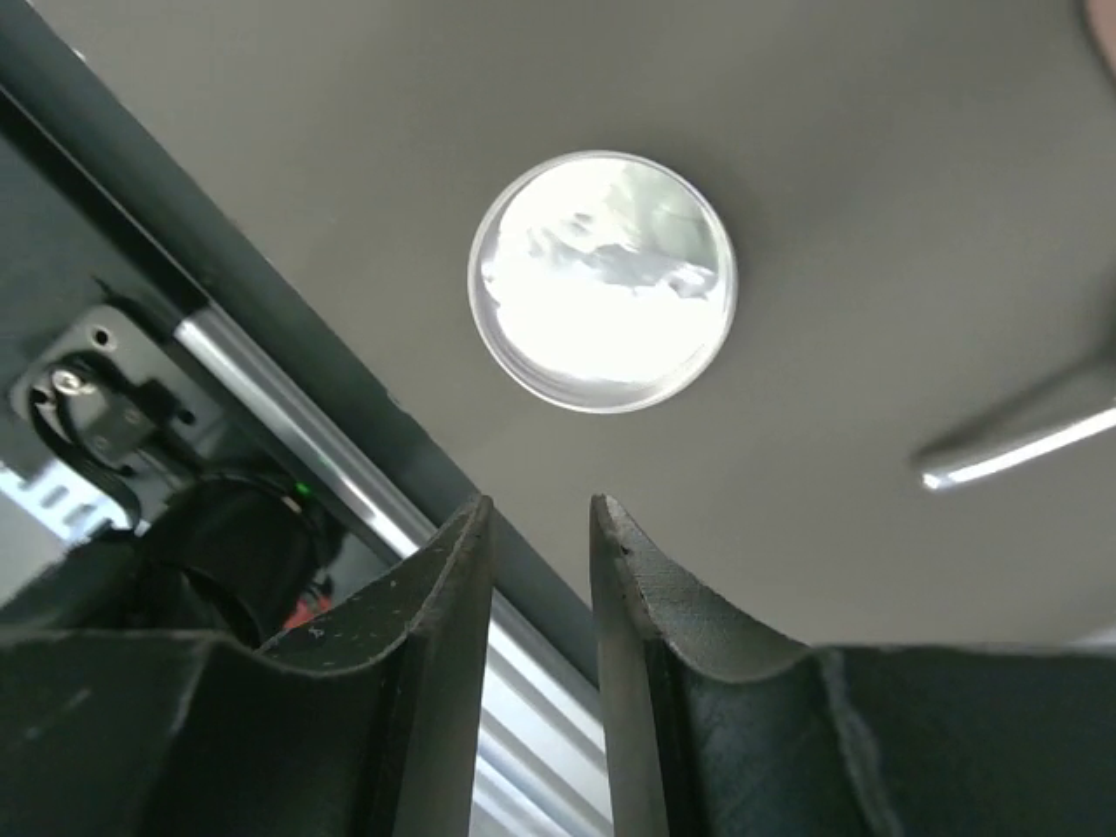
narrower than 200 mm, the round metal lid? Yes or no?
yes
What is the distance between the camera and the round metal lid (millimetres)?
229 mm or so.
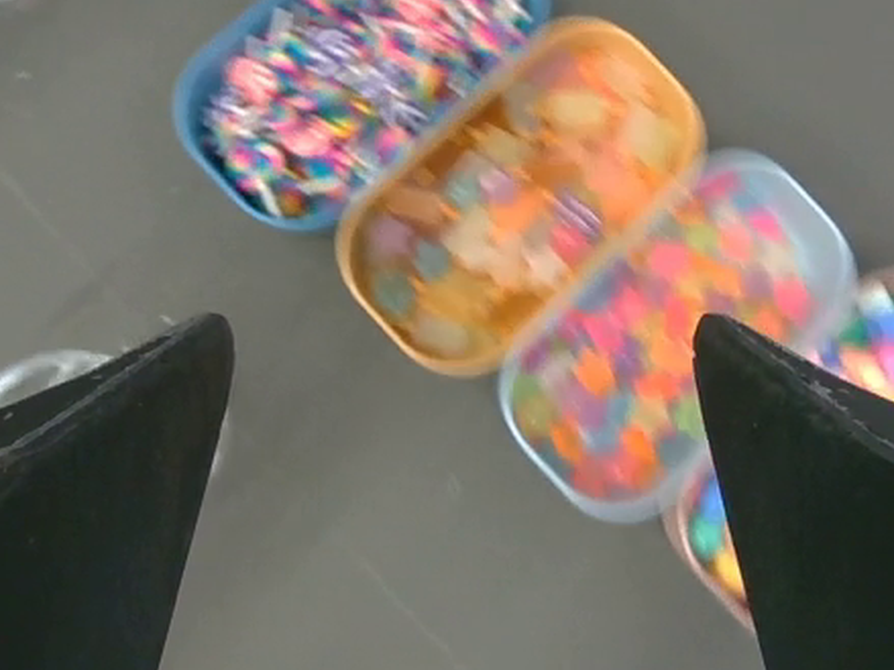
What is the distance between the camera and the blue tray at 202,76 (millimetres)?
389 mm or so.
